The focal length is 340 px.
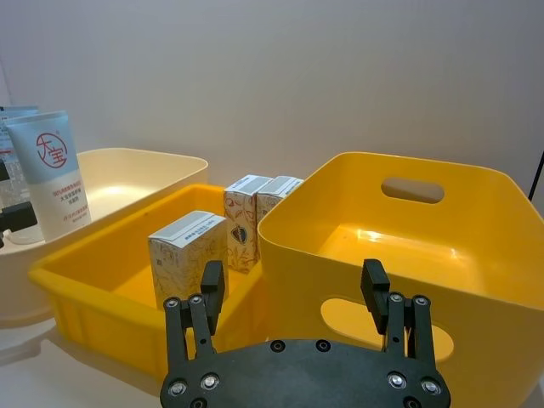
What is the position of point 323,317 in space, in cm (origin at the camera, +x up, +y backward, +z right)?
(-7.7, -22.8, 3.4)

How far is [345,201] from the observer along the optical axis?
481 millimetres

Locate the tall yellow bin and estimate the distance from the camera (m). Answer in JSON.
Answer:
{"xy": [408, 246], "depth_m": 0.455}

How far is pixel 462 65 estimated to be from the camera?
0.394 m

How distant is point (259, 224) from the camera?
0.805 ft

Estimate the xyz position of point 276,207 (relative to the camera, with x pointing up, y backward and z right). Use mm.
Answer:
(-3, -279, 3)

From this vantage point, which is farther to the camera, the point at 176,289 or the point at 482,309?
the point at 176,289

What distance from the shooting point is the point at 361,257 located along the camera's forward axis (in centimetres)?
43.5

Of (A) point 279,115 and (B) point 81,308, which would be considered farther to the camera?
(A) point 279,115

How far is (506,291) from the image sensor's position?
1.011 ft

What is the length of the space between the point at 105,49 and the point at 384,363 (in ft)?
2.182

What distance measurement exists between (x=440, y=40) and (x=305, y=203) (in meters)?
0.259

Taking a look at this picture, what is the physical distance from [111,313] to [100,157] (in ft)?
1.555

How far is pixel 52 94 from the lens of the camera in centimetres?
67.1

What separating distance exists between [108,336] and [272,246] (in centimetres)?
14.7

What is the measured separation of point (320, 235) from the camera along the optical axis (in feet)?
1.371

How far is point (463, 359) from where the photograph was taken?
192 mm

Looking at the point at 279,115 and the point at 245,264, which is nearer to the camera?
the point at 245,264
